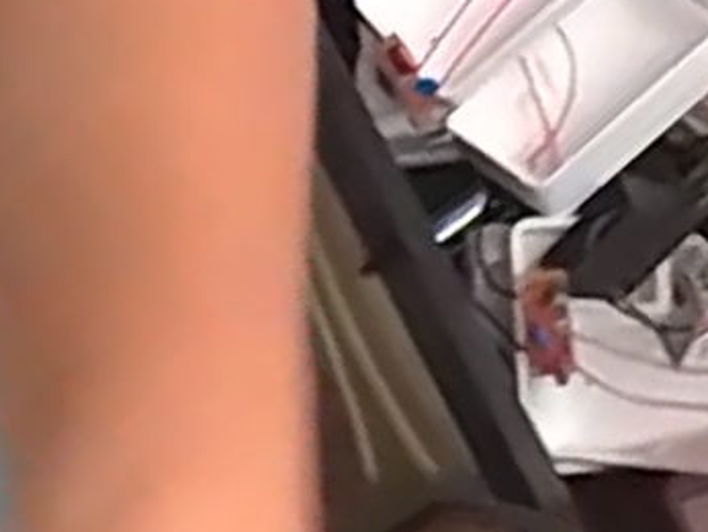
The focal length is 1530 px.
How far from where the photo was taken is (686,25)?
57.5 cm

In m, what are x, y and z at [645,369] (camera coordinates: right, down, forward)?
(0.099, 0.036, 0.544)

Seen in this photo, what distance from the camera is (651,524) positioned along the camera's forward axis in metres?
0.547

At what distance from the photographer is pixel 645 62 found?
0.593 m

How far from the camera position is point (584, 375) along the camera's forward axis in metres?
0.546

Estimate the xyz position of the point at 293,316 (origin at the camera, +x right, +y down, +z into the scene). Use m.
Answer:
(-0.010, 0.008, 0.251)

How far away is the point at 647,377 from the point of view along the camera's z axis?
54.5 cm

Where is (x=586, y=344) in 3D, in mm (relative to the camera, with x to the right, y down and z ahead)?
(79, 27, 542)

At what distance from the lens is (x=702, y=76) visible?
56.0 cm

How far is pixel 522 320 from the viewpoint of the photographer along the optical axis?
0.545 m

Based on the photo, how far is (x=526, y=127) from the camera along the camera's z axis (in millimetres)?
583

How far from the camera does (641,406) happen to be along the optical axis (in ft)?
1.795
